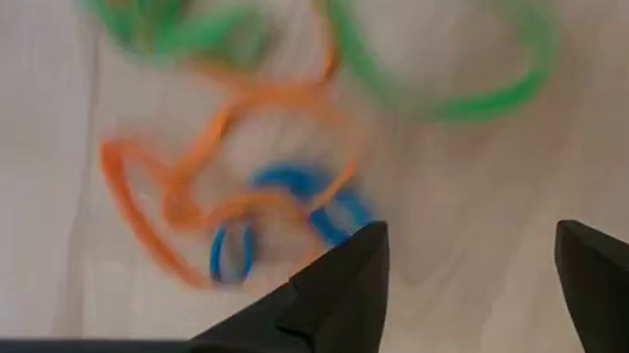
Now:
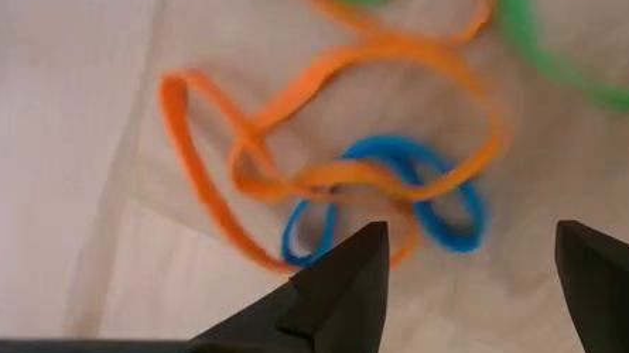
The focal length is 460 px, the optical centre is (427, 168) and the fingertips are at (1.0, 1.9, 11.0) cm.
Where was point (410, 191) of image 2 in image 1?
[307, 205]
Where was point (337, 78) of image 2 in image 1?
[233, 126]
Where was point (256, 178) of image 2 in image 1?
[184, 215]
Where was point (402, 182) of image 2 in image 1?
[299, 200]
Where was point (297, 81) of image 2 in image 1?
[203, 133]
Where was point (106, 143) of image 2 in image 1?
[64, 206]
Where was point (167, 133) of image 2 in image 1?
[111, 190]
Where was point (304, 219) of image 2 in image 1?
[227, 242]
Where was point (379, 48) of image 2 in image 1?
[261, 97]
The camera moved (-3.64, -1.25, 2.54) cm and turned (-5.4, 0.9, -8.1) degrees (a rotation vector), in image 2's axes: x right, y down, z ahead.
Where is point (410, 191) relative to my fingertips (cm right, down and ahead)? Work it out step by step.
Same point in image 1: (307, 205)
Lens distortion: small
Corrected for the turn = (307, 205) rotated by (5.4, -0.9, 8.1) degrees = (298, 144)
Shift in x = 298 - 410 = -112 px
Pixels from centre = 298 - 427 = -129 px
Depth = (focal length * move right - pixels from centre * move ahead) / shift = (460 * (-3.64) - (-129) * 2.54) / (-112) = (-1674.4 - (-327.66)) / (-112) = -1346.74 / (-112) = 12.0 cm
Right of the camera = (x - centre x) * depth / focal length = (410 - 427) * 12.0 / 460 = -0.4 cm
Down from the camera = (y - centre y) * depth / focal length = (191 - 168) * 12.0 / 460 = 0.6 cm
From the fingertips = (right, down, depth) - fingertips = (-0.4, 0.6, 12.0) - (1.0, 1.9, 11.0) = (-1.4, -1.3, 1.0) cm
Would the fingertips close on that exact spot? maybe
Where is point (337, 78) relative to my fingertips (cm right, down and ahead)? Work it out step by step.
Same point in image 1: (233, 126)
Lens distortion: small
Corrected for the turn = (233, 126) rotated by (5.4, -0.9, 8.1) degrees = (232, 53)
Shift in x = 232 - 337 = -105 px
Pixels from centre = 232 - 427 = -195 px
Depth = (focal length * move right - pixels from centre * move ahead) / shift = (460 * (-3.64) - (-195) * 2.54) / (-105) = (-1674.4 - (-495.3)) / (-105) = -1179.1 / (-105) = 11.2 cm
Right of the camera = (x - centre x) * depth / focal length = (337 - 427) * 11.2 / 460 = -2.2 cm
Down from the camera = (y - centre y) * depth / focal length = (78 - 168) * 11.2 / 460 = -2.2 cm
From the fingertips = (right, down, depth) - fingertips = (-2.2, -2.2, 11.2) - (1.0, 1.9, 11.0) = (-3.2, -4.1, 0.2) cm
Would the fingertips close on that exact spot? no
